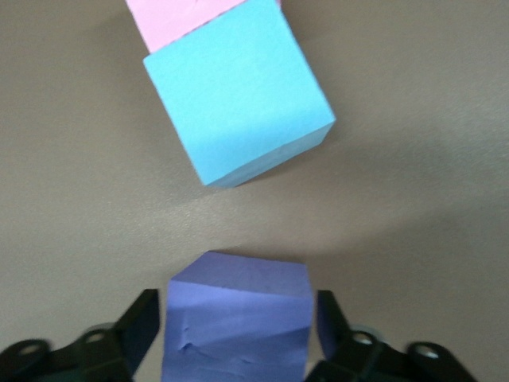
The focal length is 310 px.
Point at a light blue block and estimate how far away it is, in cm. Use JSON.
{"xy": [239, 99], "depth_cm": 12.2}
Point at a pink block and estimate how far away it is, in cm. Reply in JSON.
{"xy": [187, 19], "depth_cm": 12.8}
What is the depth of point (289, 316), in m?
0.122
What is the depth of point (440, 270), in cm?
17.1
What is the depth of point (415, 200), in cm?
17.3
